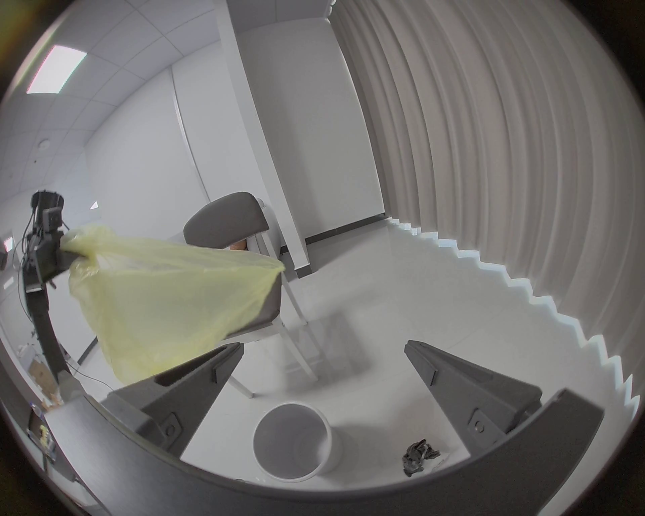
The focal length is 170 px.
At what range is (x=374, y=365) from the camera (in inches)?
25.89

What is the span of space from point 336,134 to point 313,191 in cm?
70.5

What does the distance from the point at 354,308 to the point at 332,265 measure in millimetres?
603

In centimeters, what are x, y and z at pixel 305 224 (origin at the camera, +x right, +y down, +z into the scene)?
(-20.0, -41.4, 207.5)

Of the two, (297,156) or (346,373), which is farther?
(297,156)

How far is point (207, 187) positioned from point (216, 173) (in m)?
0.203

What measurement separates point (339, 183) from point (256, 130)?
3.697 feet

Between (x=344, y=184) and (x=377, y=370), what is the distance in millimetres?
1865

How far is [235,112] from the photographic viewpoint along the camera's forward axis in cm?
142.2

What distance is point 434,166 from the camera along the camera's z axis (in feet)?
3.443

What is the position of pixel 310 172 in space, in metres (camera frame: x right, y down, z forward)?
(-0.133, -0.959, 1.832)

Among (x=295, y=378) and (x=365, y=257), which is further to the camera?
(x=365, y=257)

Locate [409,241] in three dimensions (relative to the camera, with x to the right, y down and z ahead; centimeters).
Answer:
(80.5, -15.7, 151.2)

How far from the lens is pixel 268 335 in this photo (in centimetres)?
52.3

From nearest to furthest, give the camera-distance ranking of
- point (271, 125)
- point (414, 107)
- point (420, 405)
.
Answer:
point (420, 405) < point (414, 107) < point (271, 125)

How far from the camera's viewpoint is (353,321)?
917mm

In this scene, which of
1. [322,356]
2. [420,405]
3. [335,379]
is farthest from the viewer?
[322,356]

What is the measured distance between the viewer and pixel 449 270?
100.1 cm

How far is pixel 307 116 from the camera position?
1.578m

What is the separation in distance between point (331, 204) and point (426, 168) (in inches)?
43.84

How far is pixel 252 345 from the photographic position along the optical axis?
0.957m

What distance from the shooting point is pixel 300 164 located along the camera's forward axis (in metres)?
1.777

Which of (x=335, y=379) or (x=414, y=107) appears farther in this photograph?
(x=414, y=107)
